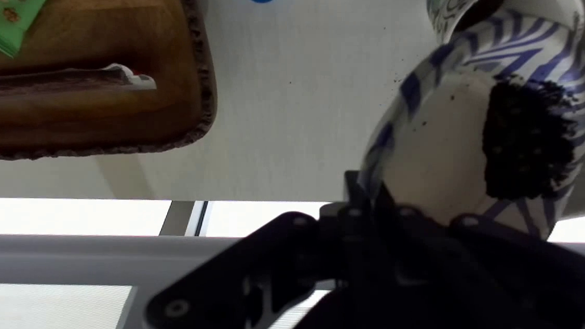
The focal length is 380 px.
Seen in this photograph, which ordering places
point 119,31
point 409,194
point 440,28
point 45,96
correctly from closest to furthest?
1. point 409,194
2. point 440,28
3. point 119,31
4. point 45,96

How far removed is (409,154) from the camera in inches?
6.87

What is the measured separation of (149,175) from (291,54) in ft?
0.827

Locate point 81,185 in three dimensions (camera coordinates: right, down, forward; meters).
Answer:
(-0.287, 0.028, 0.516)

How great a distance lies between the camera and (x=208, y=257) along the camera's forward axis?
23.25 inches

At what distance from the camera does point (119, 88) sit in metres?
0.389

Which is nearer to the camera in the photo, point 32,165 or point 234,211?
point 32,165

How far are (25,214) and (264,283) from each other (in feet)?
2.247

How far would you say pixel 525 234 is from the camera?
11.6 centimetres

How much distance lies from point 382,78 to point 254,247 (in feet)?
1.084

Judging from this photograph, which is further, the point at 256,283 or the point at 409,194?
the point at 409,194

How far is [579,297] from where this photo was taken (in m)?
0.096

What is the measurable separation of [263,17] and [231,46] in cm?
4.5

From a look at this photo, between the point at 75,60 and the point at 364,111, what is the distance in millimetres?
306

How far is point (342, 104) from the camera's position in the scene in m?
0.422

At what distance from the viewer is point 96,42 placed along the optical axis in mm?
368

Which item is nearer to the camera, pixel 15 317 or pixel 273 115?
pixel 273 115

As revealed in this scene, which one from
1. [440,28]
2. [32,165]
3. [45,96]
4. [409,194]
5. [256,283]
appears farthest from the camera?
[32,165]

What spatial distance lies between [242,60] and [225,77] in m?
0.028

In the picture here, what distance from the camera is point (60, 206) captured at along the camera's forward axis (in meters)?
0.629

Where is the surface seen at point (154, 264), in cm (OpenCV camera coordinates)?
(-20.9, 15.3, 58.0)

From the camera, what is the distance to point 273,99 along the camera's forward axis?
0.420m

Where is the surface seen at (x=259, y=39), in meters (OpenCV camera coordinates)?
(-0.033, -0.125, 0.376)
